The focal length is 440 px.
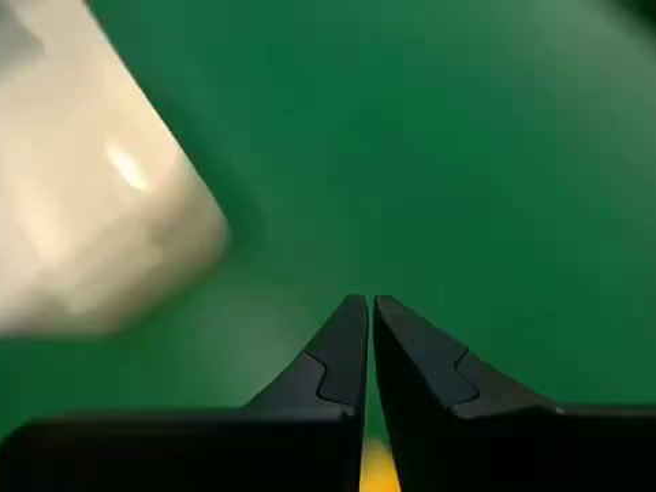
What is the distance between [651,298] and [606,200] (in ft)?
0.194

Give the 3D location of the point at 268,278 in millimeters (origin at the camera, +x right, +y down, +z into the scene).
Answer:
(-34, 19, 257)

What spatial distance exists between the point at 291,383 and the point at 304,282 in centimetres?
19.0

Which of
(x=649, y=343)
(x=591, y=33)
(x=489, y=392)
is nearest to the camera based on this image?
(x=489, y=392)

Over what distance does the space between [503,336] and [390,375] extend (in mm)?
170

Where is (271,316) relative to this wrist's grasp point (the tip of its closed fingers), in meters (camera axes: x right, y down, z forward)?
(-0.045, 0.021, 0.144)

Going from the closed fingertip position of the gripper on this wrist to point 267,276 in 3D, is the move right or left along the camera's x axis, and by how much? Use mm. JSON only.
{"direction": "left", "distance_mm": 48}

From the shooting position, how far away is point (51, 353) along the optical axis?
26.1 cm

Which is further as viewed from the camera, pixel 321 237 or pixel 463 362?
pixel 321 237

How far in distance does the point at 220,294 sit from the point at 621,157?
246mm

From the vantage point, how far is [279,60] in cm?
28.2

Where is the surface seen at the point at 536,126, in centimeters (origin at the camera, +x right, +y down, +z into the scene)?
(12.4, -7.1, 26.0)

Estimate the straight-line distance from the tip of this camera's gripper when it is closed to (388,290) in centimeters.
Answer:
14.2

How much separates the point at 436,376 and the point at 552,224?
0.706 feet

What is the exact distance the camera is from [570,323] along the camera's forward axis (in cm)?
23.8

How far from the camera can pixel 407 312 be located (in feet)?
0.311

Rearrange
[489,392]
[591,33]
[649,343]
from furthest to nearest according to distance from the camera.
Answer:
[591,33] > [649,343] > [489,392]

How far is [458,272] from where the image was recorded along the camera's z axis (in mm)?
248

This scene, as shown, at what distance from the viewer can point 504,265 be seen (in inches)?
9.72

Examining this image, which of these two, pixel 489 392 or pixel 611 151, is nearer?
pixel 489 392

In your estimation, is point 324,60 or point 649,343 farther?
point 324,60

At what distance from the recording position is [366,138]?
0.877 feet

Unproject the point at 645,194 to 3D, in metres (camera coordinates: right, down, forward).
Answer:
(0.181, -0.029, 0.247)

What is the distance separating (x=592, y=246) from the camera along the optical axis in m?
0.244

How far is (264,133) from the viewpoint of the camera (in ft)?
0.899

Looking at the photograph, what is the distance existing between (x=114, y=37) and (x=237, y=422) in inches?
13.13

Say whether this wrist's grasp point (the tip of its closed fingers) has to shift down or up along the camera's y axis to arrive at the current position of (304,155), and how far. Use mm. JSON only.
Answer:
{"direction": "up", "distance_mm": 74}
